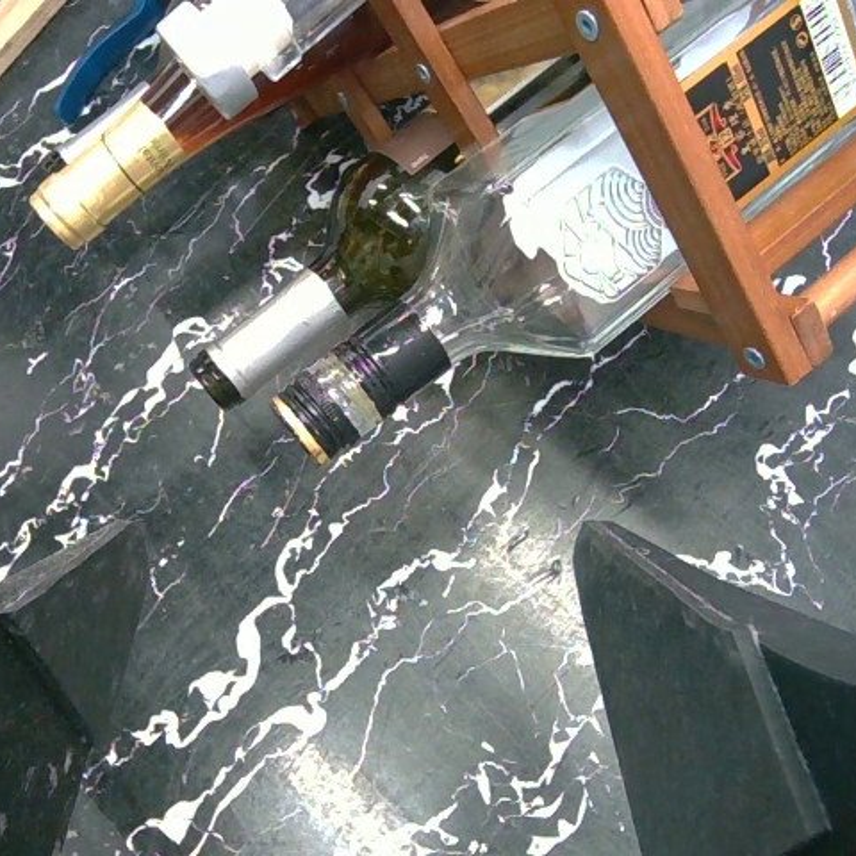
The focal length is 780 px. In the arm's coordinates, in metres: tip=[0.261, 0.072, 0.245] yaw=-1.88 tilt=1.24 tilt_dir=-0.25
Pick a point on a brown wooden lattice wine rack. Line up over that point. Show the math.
Brown wooden lattice wine rack: at (683, 179)
Spot straight below the gripper: (448, 649)
Offset right in the image ≈ 0.079 m
Offset up in the image ≈ 0.095 m
Image right, in the arm's axes = (cos(yaw), sin(yaw)) = (cos(-1.88), sin(-1.88)) = (-0.304, -0.953)
Image up, in the arm's axes = (-sin(yaw), cos(yaw)) = (0.953, -0.304)
Move = offset right × image right + offset up × image up = 0.079 × (-0.304, -0.953) + 0.095 × (0.953, -0.304) = (0.067, -0.104) m
Goal = tip + move = (0.261, 0.072) + (0.067, -0.104) = (0.328, -0.032) m
Length of the move = √(0.067² + (-0.104)²) = 0.124 m
Lined up to begin with (within 0.02 m)? 0.124 ≥ 0.02, so no
